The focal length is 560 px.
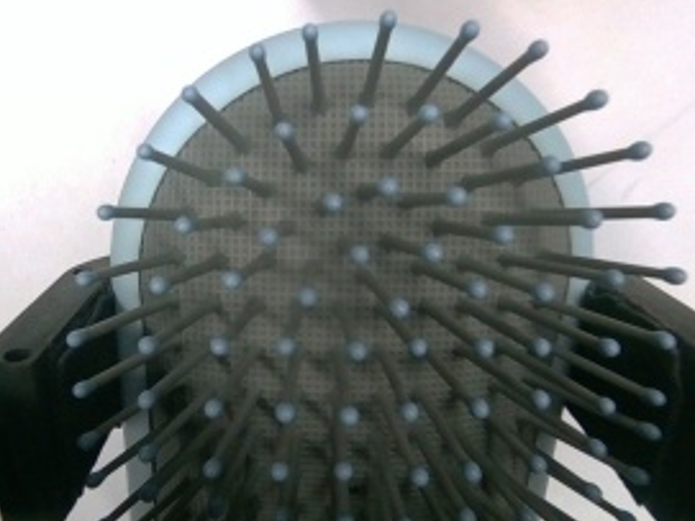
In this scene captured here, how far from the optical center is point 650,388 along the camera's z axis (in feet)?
0.249

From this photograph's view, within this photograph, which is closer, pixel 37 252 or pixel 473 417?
pixel 473 417

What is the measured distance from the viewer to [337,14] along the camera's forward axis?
0.573 ft

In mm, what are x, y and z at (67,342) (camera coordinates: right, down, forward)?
(-37, 11, 69)

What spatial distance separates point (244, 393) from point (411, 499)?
2.9cm

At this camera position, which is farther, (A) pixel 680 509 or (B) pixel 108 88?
(B) pixel 108 88

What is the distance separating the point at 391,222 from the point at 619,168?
137 mm

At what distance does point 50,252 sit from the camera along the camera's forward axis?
0.532 ft

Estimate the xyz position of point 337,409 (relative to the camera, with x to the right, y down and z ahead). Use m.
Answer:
(-0.002, 0.021, 0.080)

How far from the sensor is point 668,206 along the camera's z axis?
88 mm

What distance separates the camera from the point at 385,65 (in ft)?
0.271

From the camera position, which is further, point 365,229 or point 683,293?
point 683,293

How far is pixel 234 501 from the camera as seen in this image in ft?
0.269

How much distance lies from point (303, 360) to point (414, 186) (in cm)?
3.0

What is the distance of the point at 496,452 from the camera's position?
8.7 centimetres

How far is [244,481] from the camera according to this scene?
82 millimetres

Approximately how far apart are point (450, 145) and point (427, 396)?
0.118 feet

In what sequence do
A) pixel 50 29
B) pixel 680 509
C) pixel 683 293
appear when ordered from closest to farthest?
pixel 680 509 → pixel 50 29 → pixel 683 293

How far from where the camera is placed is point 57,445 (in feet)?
0.216

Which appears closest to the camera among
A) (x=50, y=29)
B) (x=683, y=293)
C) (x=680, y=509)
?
(x=680, y=509)

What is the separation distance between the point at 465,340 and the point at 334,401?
0.021 metres

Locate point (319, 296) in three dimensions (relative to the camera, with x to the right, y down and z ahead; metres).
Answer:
(-0.004, 0.005, 0.081)
